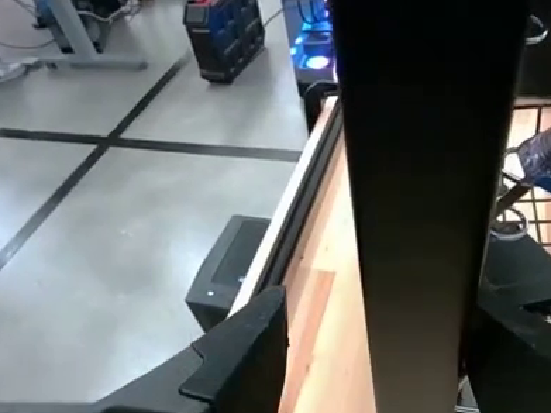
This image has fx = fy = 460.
What depth does the camera see pixel <116, 330> at, in feet? Roughly is fine. Format: JSON
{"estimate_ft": 5}
What depth does the camera see pixel <33, 145> at, in feet? Roughly is fine. Format: JSON
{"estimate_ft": 8}
What depth does the camera see pixel <174, 346> at, in feet? Roughly is fine. Format: JSON
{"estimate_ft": 5}
